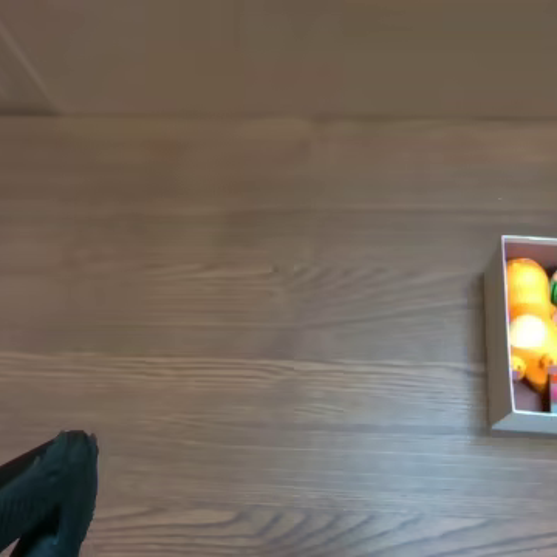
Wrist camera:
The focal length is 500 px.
> Which lateral direction should the orange plush animal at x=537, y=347 be displaced in so that it is horizontally centred in the frame, the camera remaining stationary?
left
> Quick check: is the orange plush animal less than 2 cm wide? True or false?
false
